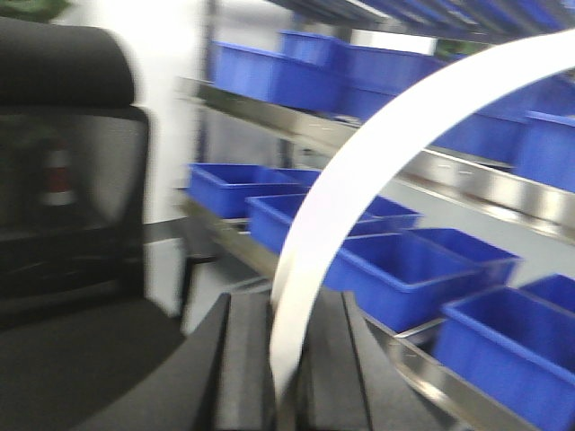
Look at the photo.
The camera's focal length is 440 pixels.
Question: How far away does the point at column 30, row 214 sit from the point where this was shot (meters)? Return JSON.
Answer: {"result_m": 1.01}

Question: I need to know which is nearer the camera, the point at column 169, row 197 or the point at column 531, row 357. Return JSON.
Answer: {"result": "point at column 531, row 357"}

Question: Guess how far the point at column 184, row 57 is from the lens. [meters] Return JSON.
Answer: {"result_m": 1.99}

Question: How much farther than the point at column 431, row 293 is the point at column 419, row 73 from the camera (meters)? Return JSON.
Answer: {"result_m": 0.24}

Question: Can you estimate how far the point at column 531, row 357 is from the point at column 419, row 73 (meters)? Return JSON.
Answer: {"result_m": 0.99}

